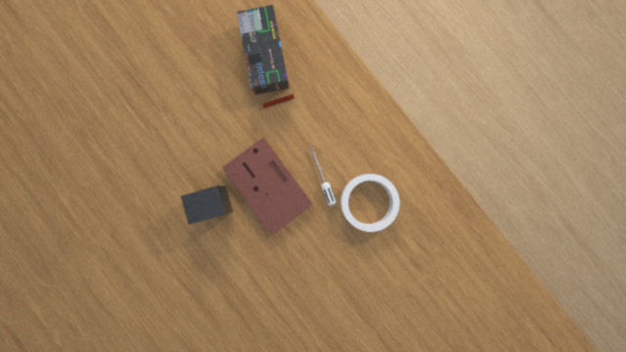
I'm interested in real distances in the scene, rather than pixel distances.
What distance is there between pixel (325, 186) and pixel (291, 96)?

168 mm

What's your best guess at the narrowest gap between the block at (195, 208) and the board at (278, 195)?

16 mm

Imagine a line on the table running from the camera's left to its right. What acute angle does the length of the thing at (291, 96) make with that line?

18°

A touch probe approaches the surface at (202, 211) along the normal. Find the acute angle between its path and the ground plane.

90°

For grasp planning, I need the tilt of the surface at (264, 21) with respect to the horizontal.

0°

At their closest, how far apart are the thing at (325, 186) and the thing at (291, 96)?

92 mm

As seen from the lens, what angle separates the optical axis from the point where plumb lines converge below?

3°

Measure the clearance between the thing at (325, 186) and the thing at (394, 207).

9 mm

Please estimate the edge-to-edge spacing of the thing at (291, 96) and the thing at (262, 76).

12 mm

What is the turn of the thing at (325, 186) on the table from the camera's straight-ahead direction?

19°

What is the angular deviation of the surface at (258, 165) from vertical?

90°

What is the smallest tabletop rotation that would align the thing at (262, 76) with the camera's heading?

10°

